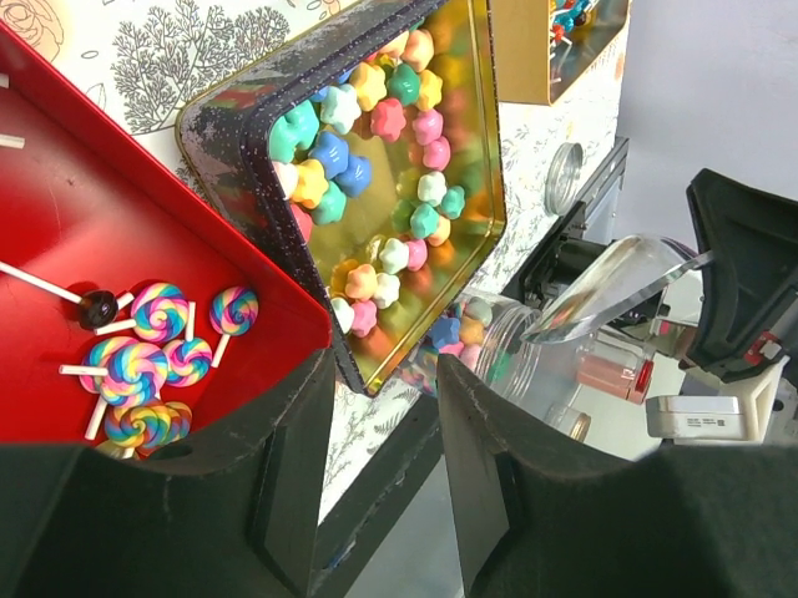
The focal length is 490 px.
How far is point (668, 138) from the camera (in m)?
0.739
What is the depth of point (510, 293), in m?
0.569
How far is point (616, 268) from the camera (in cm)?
29.1
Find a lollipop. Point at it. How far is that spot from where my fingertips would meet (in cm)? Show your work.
Where the fingertips would meet: at (384, 362), depth: about 14.9 cm
Lollipop: at (158, 310), depth: about 20.7 cm
Forward = object depth - fingertip depth = 20.7 - 14.9 = 5.8 cm
Right of the fingertips: about -9.7 cm
Down from the fingertips: about -1.5 cm
Straight-line distance = sqrt(forward^2 + right^2 + down^2) = sqrt(5.8^2 + (-9.7)^2 + (-1.5)^2) = 11.4 cm
